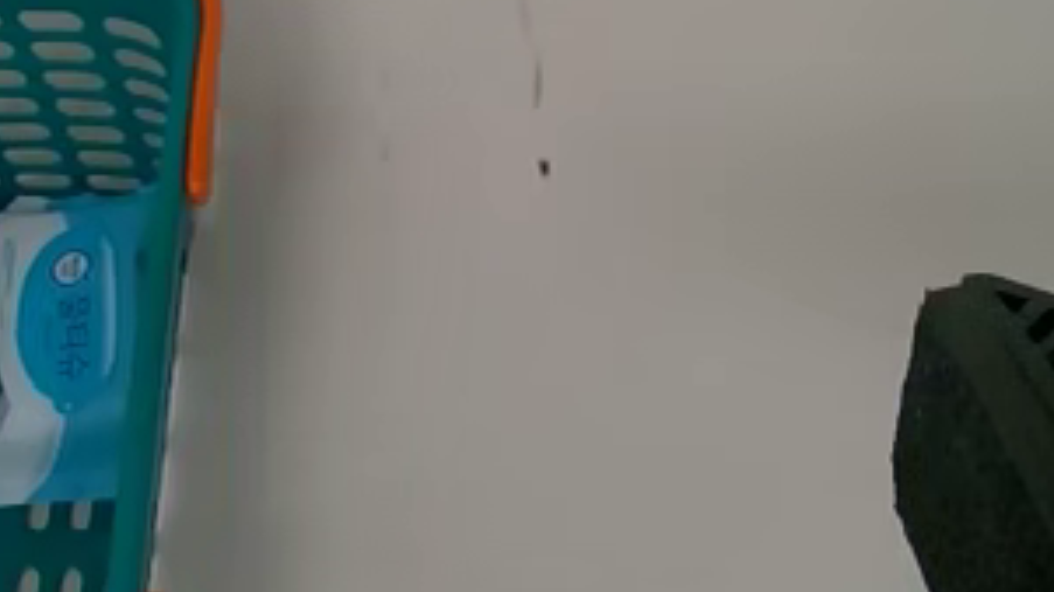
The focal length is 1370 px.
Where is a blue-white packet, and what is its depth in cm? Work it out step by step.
Position in the image: (61, 260)
Edge pixels: (53, 502), (67, 201)
Span in pixels = sqrt((67 - 53)^2 + (502 - 201)^2) = 301 px
Physical span: about 12.8 cm
Depth = focal length * physical span / span in pixels = 1370 * 12.8 / 301 = 58.3 cm
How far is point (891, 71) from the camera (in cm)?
52.7
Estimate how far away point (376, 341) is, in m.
0.47
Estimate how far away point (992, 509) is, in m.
0.10
